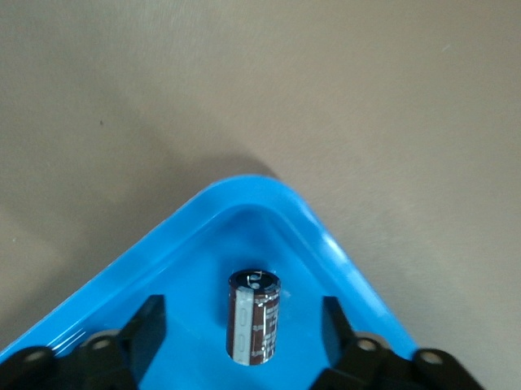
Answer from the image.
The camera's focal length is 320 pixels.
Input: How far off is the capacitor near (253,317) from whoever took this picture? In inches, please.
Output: approx. 6.9in
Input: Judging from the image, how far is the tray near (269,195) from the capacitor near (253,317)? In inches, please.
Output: approx. 2.8in
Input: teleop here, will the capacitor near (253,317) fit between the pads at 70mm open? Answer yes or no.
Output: yes
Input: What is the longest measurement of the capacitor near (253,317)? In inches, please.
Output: approx. 2.1in
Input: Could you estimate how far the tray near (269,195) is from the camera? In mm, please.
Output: approx. 153mm
